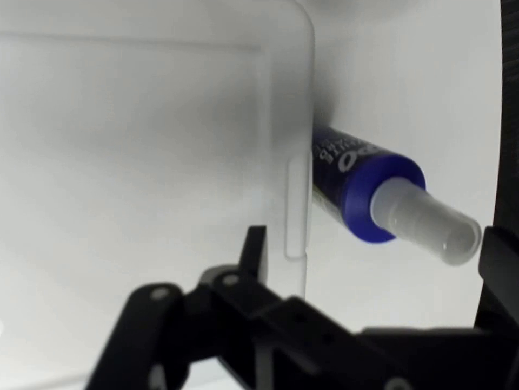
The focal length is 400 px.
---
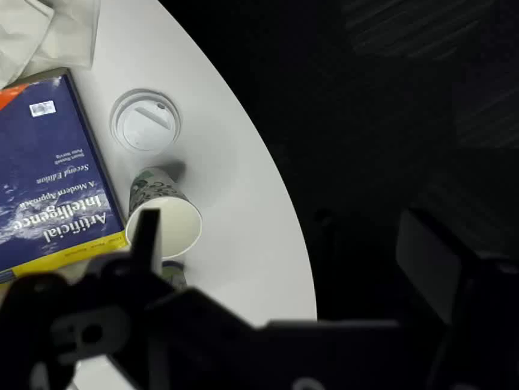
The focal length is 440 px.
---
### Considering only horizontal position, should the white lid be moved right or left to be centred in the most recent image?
Right

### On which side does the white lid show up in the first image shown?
Right

